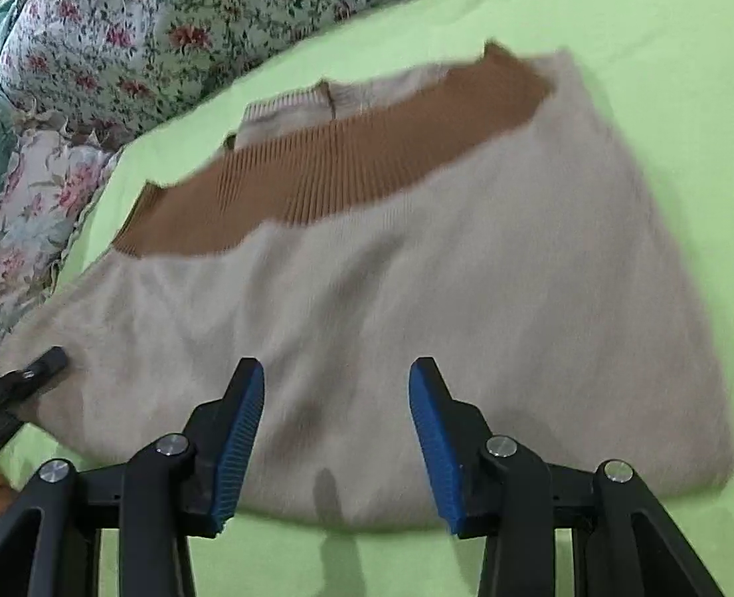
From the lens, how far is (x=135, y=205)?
0.38 m

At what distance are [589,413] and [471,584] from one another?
0.08 metres

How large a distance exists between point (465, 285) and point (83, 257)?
21.95 inches

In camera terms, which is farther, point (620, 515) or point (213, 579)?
point (213, 579)

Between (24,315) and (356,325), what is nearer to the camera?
(356,325)

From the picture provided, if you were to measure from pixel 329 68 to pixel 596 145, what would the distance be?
0.983 feet

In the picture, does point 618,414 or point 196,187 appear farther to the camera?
point 196,187

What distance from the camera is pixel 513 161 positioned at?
195 millimetres

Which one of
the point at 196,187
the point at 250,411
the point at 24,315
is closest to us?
the point at 250,411

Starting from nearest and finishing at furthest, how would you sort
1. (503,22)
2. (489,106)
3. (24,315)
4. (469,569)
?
(469,569)
(489,106)
(503,22)
(24,315)

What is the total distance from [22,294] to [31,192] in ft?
0.57

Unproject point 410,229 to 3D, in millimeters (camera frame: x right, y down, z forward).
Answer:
(23, -35, 206)

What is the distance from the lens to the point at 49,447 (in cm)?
30.9

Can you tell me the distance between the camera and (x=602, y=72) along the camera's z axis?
8.11 inches

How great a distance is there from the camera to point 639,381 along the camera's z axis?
0.12 m

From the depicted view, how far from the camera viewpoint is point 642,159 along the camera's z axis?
0.17 meters

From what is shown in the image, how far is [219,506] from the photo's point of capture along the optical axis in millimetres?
67

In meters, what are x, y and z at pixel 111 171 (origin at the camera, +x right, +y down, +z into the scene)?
(-0.419, -0.202, 0.551)

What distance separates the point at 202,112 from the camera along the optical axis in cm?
46.9

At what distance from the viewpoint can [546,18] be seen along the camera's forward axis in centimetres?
25.5

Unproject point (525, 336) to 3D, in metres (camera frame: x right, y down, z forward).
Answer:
(0.061, 0.015, 0.150)

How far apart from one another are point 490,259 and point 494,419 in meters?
0.07

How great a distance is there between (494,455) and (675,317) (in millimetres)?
98
